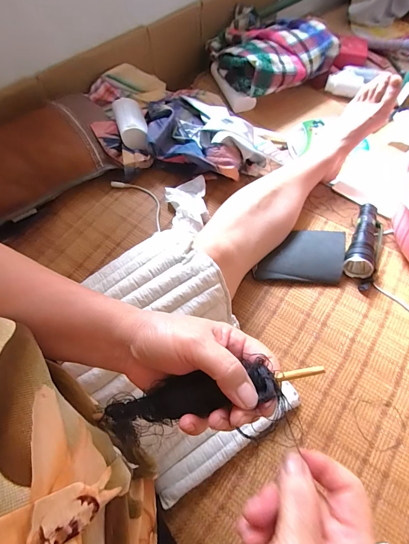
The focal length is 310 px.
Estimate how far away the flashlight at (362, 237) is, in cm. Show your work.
Opposite edges: (372, 205), (356, 278)
Physical size ~ 13.4 cm
Size in pixels = sqrt((372 - 356)**2 + (278 - 205)**2) = 75 px
Depth = focal length * physical size / size in pixels = 310 * 13.4 / 75 = 55.4 cm
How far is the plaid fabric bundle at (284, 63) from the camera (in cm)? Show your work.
Opposite edges: (218, 67), (339, 47)
Physical size ~ 32.4 cm
Size in pixels = sqrt((339 - 218)**2 + (67 - 47)**2) = 123 px
Depth = focal length * physical size / size in pixels = 310 * 32.4 / 123 = 81.7 cm
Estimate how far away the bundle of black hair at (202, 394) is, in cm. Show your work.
Opposite edges: (103, 419), (278, 379)
Physical size ~ 13.6 cm
Size in pixels = sqrt((278 - 103)**2 + (419 - 379)**2) = 180 px
Depth = focal length * physical size / size in pixels = 310 * 13.6 / 180 = 23.4 cm
